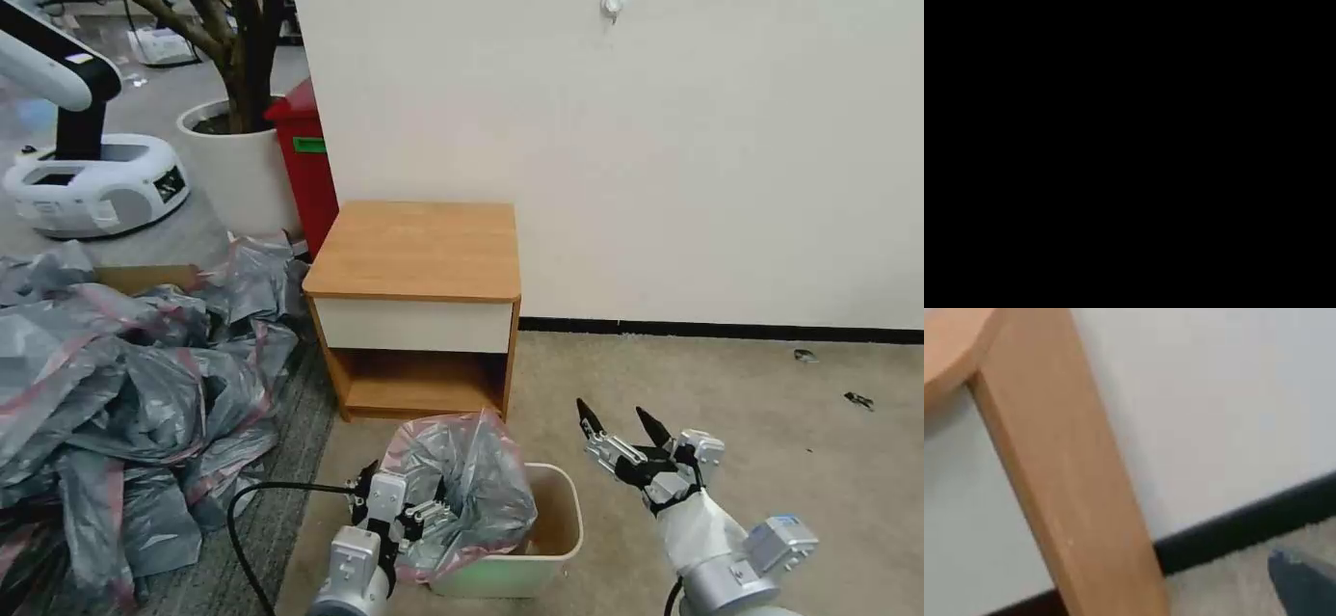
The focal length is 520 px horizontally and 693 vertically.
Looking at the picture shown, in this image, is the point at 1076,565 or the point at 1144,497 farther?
the point at 1144,497

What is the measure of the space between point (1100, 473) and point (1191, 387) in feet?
0.644

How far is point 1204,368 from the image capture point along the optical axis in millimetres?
727

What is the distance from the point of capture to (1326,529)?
2.655 feet

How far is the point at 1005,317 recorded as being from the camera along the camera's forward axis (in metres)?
0.429

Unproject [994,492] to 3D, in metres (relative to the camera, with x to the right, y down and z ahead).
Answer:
(-0.103, 0.017, 0.388)

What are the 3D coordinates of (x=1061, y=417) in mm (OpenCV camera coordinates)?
(-67, -33, 512)

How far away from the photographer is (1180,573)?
2.787 feet

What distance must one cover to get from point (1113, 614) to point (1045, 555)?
0.130 meters

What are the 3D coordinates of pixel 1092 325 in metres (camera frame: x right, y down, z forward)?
(-0.050, -0.134, 0.698)

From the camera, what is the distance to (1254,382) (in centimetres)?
73.5

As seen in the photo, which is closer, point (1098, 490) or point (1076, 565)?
point (1076, 565)

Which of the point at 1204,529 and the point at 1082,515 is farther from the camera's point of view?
the point at 1204,529

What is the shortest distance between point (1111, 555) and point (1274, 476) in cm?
32.2

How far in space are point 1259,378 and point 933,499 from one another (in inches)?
18.87

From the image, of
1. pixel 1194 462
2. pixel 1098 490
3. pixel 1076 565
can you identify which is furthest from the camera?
pixel 1194 462

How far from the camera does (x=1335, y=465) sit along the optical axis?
787mm

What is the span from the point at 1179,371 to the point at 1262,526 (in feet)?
0.754

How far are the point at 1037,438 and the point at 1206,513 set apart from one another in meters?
0.435

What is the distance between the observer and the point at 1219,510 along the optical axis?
81.3 cm

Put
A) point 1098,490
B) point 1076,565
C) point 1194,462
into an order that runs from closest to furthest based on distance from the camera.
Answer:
point 1076,565, point 1098,490, point 1194,462

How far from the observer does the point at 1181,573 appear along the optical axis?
85.0 cm

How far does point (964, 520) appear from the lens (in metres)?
0.401
